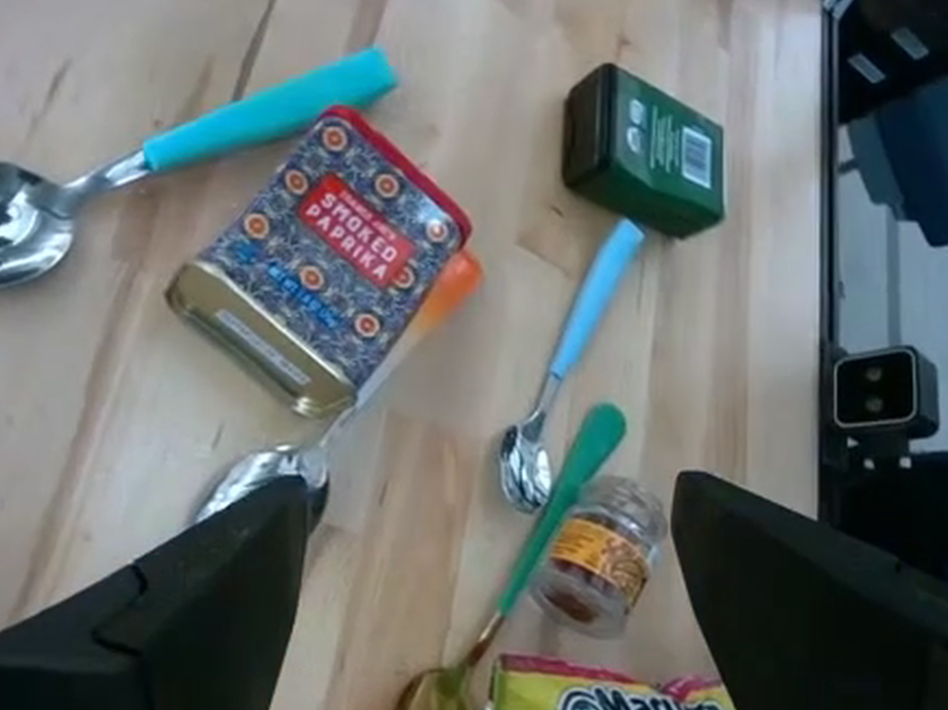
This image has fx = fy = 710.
1. What's the sideways correction so the jaws line up with the paprika tin at (326, 254)? I need it in centimeters. Leave out the unit. Use signs: + is right.
-4.3
2. distance left right from fingers to the small spice jar at (593, 558)? I need it in centimeters. Leave out the unit. Count right as positive.
5.0
3. What is the remaining forward travel for the fingers to reach the paprika tin at (326, 254)? I need it in centimeters. Leave out the unit.
12.5
4. What's the forward offset of the small spice jar at (593, 558) from the fingertips along the tool axis? I need it in centimeters. Leave out the unit.
12.8
